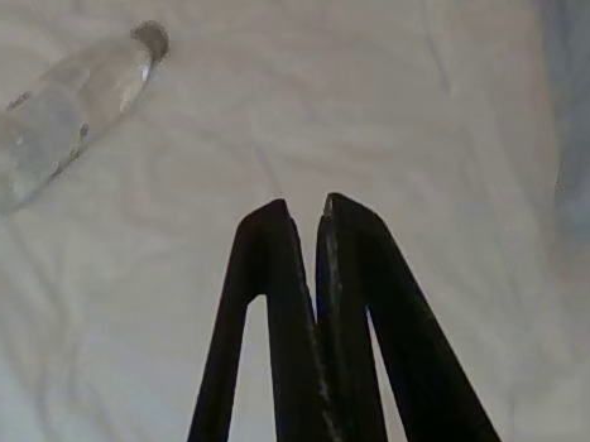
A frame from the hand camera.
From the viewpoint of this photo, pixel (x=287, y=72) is 711 millimetres away.
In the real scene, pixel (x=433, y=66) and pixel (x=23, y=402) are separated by 445 millimetres, point to point.
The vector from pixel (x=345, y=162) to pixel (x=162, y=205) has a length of 146 millimetres.
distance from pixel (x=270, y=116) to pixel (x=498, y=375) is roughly 281 millimetres
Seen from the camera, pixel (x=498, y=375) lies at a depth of 512 millimetres.
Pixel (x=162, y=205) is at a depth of 596 millimetres.
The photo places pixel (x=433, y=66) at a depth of 726 millimetres.
